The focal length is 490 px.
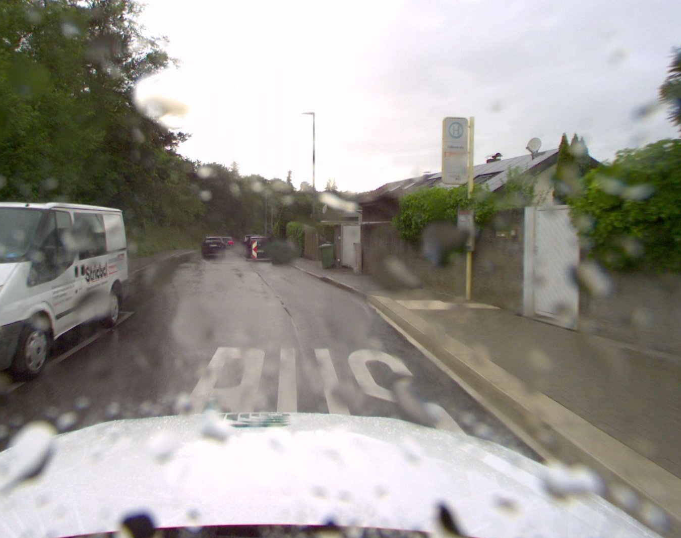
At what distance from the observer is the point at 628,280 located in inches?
281

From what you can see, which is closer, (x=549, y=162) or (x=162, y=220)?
(x=549, y=162)

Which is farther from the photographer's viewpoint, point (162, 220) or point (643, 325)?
point (162, 220)

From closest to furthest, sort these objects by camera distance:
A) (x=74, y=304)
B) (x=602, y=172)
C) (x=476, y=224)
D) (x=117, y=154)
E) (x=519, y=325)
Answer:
1. (x=74, y=304)
2. (x=602, y=172)
3. (x=519, y=325)
4. (x=476, y=224)
5. (x=117, y=154)

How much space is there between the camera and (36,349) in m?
4.69

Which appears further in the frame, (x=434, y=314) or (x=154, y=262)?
(x=154, y=262)

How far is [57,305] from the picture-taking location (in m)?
5.21

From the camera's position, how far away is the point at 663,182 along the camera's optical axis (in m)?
6.02

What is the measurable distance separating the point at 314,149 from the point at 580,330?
20324 millimetres

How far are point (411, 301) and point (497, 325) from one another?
2.62m

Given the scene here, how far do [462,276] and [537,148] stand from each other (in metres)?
20.1

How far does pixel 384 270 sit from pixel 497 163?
1685cm

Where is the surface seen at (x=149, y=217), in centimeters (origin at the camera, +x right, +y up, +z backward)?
(-1626, 428, -3875)

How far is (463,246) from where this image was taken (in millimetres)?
10692

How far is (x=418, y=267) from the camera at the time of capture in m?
13.5

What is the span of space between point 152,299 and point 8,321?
21.6 feet

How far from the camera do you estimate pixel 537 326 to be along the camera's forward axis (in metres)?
7.96

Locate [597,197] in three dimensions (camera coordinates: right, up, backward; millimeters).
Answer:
(3015, 893, -6672)

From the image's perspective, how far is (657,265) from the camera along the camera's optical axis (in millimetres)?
6565

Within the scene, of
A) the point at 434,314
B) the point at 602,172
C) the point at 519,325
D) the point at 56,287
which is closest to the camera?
the point at 56,287

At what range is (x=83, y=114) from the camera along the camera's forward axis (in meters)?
10.5

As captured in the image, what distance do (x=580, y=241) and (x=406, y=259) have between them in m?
6.71

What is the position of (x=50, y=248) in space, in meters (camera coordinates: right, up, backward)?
(-3.16, 0.20, -4.79)
